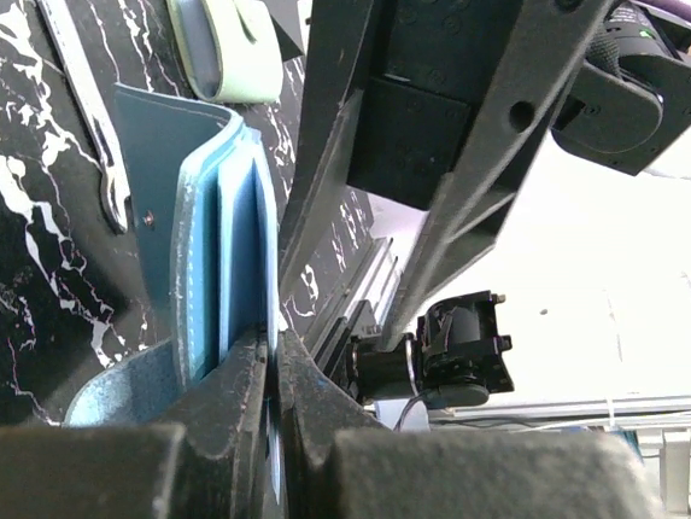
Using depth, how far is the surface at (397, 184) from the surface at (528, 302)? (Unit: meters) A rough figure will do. It comes to 0.29 m.
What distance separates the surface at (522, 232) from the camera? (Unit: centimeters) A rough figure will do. Somewhere near 71 cm.
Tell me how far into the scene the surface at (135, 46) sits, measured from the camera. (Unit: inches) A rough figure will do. 11 in.
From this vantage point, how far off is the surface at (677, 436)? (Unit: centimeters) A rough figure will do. It's 75 cm away.
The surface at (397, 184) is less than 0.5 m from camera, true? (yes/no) Yes
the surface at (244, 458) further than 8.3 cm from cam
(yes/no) No
